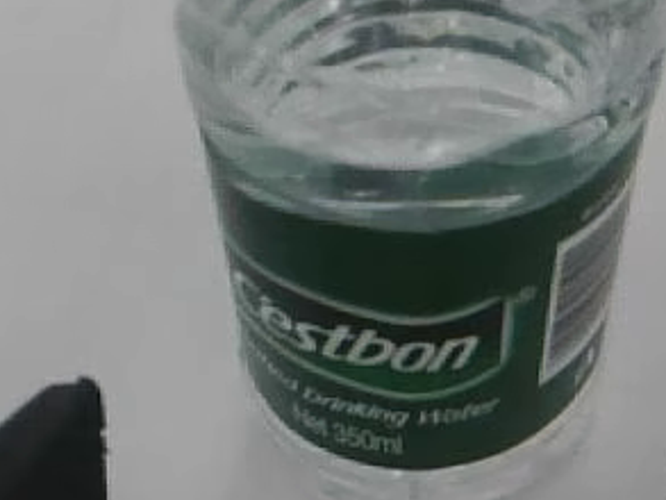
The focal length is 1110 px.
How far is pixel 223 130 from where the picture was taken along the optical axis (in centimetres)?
12.7

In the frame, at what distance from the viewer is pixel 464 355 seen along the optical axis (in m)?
0.141

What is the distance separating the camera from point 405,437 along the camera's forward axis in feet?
0.512

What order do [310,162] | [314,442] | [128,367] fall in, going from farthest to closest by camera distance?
[128,367]
[314,442]
[310,162]

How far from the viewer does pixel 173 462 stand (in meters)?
0.198

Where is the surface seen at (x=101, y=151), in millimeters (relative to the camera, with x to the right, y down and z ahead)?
(-51, -22, 249)

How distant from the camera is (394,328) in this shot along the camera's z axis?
0.449 ft

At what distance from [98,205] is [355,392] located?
0.107 m

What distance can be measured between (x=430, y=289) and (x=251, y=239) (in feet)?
0.075

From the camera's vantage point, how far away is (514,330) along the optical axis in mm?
140

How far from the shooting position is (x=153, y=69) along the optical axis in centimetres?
26.6

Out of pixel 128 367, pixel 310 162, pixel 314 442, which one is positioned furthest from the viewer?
pixel 128 367

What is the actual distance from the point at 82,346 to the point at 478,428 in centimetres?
9.0

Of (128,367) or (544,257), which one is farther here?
(128,367)

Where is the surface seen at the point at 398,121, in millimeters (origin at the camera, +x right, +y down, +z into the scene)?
(7, -14, 120)

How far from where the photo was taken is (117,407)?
0.206m

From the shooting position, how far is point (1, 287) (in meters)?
0.227

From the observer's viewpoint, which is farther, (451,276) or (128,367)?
(128,367)

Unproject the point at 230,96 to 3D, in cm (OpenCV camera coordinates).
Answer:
(-1.1, -1.7, 12.4)

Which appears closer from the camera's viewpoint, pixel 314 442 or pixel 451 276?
pixel 451 276

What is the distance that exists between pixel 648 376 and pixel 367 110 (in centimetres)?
10.3
